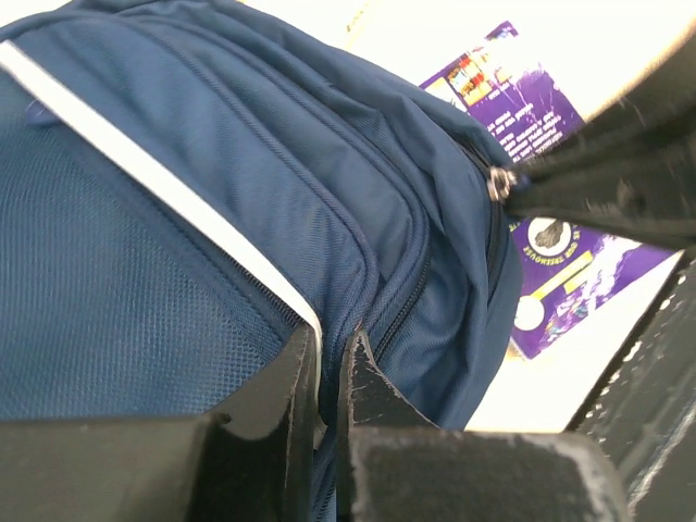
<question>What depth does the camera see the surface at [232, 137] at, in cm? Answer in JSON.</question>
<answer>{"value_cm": 18}</answer>
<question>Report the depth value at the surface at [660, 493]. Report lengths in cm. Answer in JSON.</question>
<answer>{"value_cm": 31}</answer>
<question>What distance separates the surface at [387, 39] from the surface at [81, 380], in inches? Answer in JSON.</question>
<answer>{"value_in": 11}</answer>
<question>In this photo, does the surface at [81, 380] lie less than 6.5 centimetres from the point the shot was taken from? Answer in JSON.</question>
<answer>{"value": false}</answer>
